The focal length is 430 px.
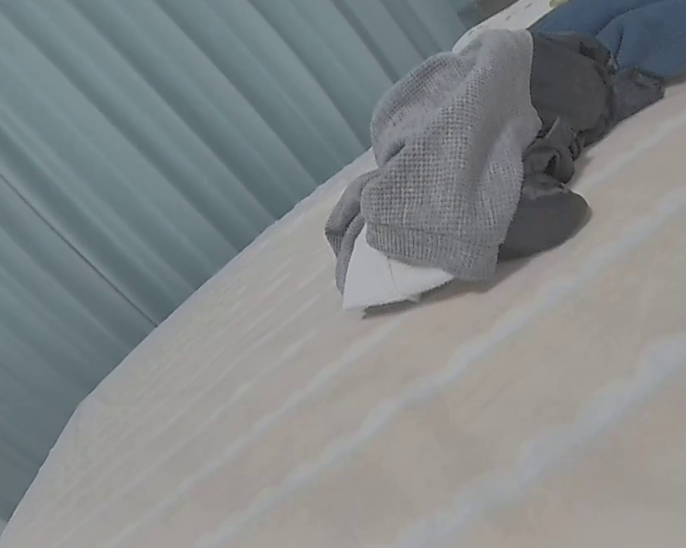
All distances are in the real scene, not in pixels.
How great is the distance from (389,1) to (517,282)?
4.846ft

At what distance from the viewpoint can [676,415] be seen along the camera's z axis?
0.113 m

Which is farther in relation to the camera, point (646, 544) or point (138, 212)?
point (138, 212)

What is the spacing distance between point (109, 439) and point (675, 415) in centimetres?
71.0

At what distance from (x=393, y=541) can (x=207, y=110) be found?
1493 millimetres

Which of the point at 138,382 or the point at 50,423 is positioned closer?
the point at 138,382

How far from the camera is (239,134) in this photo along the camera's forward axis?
144.1 cm

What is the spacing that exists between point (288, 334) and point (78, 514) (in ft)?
1.187

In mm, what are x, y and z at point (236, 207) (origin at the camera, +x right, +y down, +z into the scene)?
(-367, -238, 1504)

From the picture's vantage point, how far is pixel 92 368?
5.229 feet

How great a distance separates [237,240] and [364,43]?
31.27 inches

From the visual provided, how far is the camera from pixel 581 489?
0.114 m

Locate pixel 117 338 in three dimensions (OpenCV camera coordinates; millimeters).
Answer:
(-890, 216, 1574)

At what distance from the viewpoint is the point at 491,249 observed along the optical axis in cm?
23.3

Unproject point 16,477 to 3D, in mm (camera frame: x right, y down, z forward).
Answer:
(-1696, 918, 1694)

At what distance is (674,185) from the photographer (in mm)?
213

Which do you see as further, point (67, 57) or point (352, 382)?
point (67, 57)

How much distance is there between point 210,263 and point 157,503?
130.2 cm

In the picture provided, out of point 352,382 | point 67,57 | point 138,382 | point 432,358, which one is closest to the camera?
point 432,358

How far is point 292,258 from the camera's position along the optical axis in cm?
66.8

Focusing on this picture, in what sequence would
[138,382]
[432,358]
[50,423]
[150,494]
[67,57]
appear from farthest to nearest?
[50,423], [67,57], [138,382], [150,494], [432,358]

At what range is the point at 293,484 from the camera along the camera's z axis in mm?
211

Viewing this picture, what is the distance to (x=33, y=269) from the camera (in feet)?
4.741
